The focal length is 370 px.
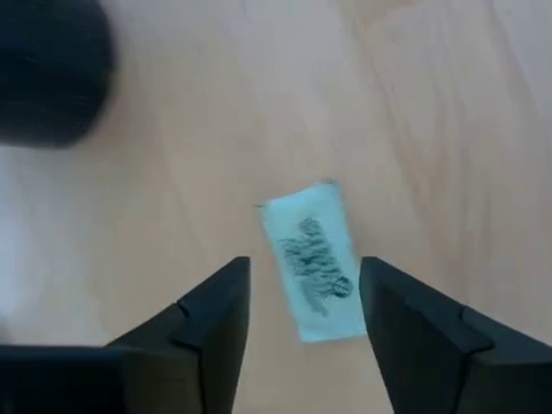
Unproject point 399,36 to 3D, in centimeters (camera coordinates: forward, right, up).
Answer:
(14.8, 4.8, 6.7)

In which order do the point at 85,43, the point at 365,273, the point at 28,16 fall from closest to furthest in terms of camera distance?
the point at 365,273, the point at 28,16, the point at 85,43

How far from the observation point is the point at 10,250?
0.21m

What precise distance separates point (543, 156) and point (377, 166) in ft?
0.18

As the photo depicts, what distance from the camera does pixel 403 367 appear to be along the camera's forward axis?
0.08 meters

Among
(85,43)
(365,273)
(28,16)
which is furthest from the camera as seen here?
(85,43)

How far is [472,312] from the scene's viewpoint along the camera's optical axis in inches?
2.84

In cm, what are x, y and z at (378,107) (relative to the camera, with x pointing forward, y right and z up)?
(15.1, 4.1, 4.0)

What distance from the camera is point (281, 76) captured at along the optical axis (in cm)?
16.2

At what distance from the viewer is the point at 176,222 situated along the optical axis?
0.18 m

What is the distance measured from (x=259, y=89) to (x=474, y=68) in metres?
0.09

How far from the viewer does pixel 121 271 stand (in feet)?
0.62

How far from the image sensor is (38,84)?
0.15 m

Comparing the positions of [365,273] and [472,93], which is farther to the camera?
[472,93]

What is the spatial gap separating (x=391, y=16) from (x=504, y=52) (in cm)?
4.3

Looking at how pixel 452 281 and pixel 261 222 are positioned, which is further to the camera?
pixel 261 222

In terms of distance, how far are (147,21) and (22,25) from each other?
0.214ft

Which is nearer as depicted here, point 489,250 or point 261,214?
point 489,250

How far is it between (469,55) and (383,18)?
0.04 meters

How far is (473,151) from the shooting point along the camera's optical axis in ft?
0.47

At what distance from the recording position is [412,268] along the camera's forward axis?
14.9 centimetres

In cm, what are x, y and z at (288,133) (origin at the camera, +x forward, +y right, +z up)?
(16.2, 0.5, 3.1)

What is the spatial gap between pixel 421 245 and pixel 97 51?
6.61 inches
